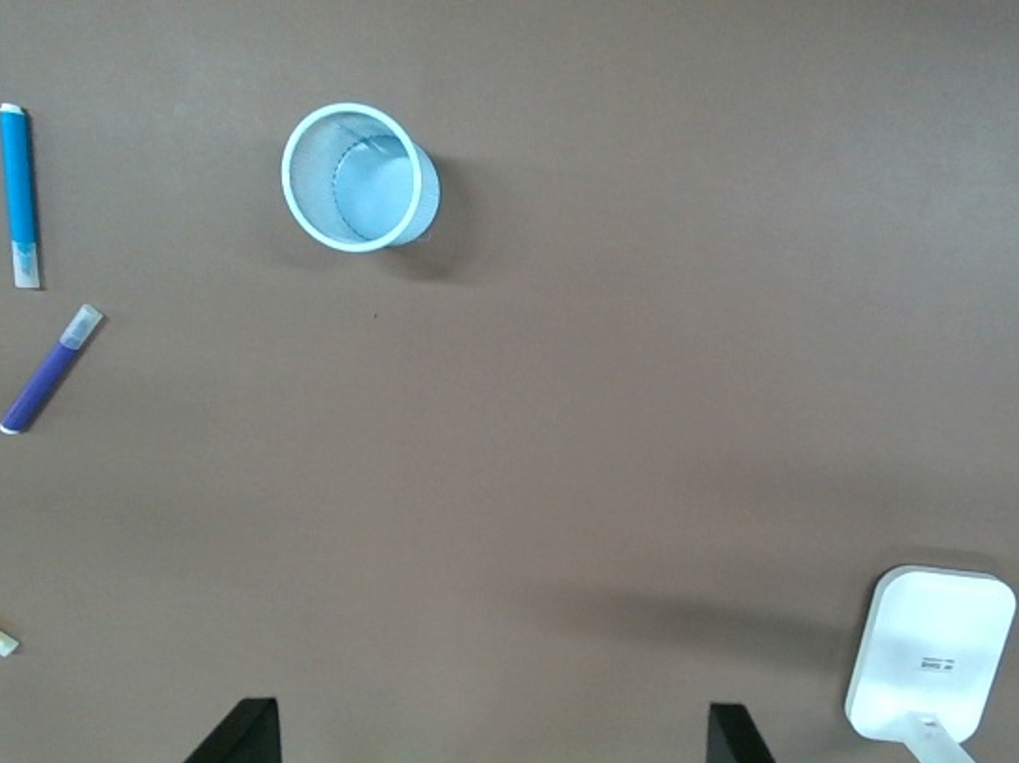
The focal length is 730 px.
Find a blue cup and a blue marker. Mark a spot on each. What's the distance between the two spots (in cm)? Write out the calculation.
Blue cup: pixel (358, 177), depth: about 55.1 cm
Blue marker: pixel (19, 194), depth: about 55.0 cm
Gap across the image: about 26.0 cm
Depth gap = 55.1 - 55.0 = 0.1 cm
Distance = sqrt(gap across the image^2 + depth gap^2) = sqrt(26.0^2 + 0.1^2) = 26.0 cm
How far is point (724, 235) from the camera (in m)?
0.565
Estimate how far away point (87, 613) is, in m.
0.654
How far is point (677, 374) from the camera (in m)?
0.593
